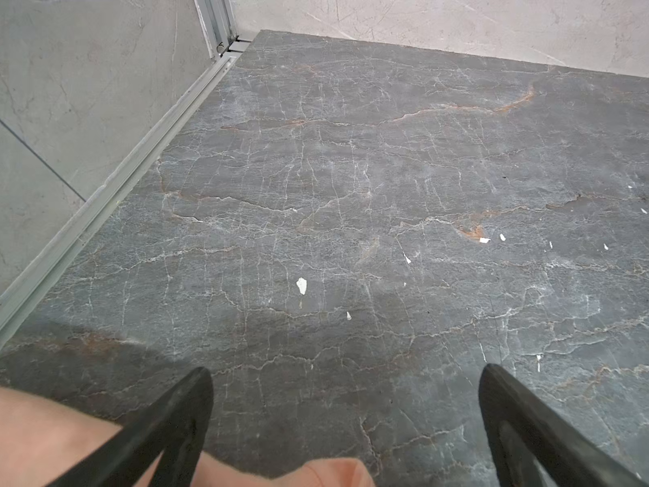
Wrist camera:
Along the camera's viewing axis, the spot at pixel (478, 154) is 22.9 cm out.
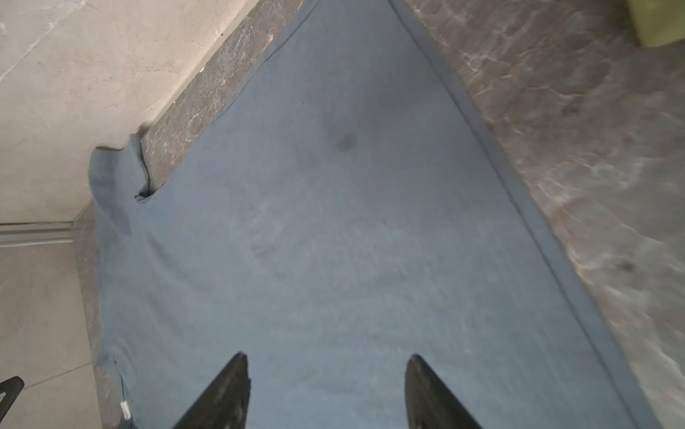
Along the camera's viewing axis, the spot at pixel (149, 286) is 37.0 cm out.
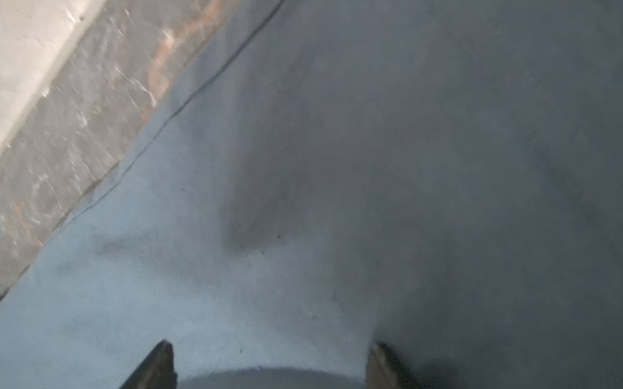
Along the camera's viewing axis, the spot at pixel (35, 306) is 19.5 cm out.
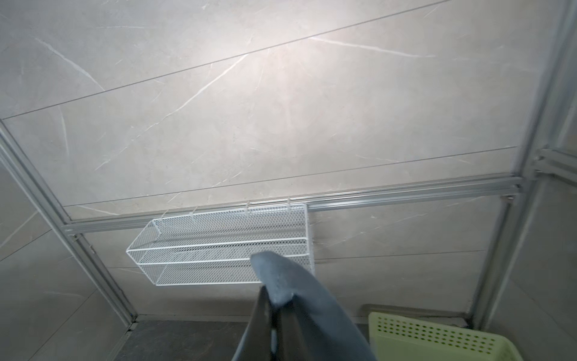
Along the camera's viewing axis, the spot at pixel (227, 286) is 68.0 cm out.
